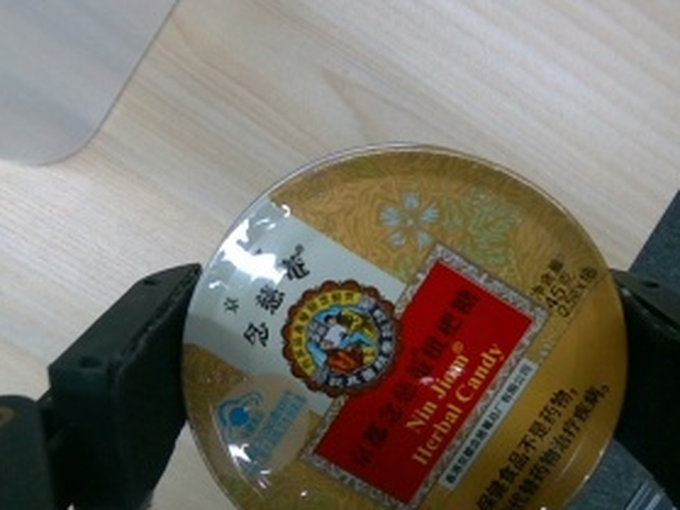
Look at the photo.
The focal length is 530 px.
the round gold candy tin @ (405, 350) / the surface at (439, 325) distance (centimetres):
0.6
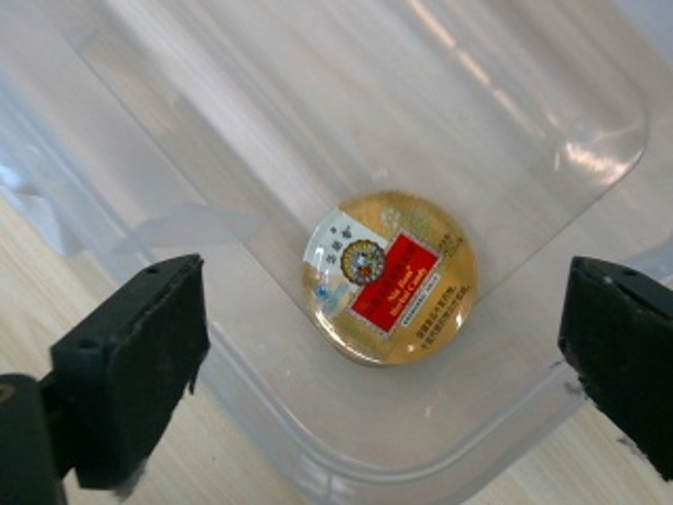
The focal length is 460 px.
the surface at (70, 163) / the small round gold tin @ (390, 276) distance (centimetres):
16.1
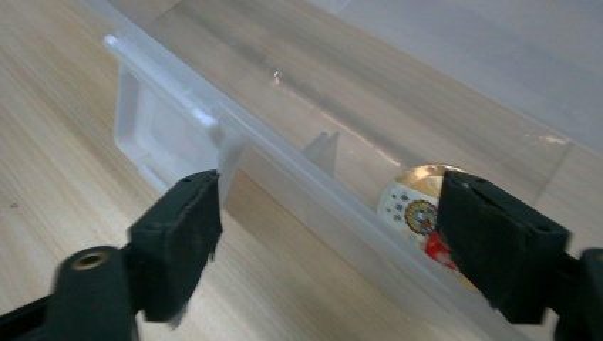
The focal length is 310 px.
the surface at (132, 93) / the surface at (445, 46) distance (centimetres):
21.7
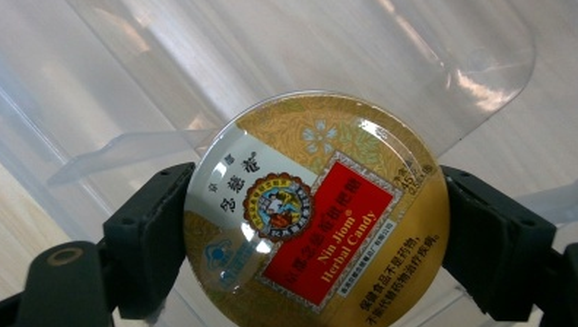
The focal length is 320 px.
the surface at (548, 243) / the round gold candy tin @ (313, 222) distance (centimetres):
4.6
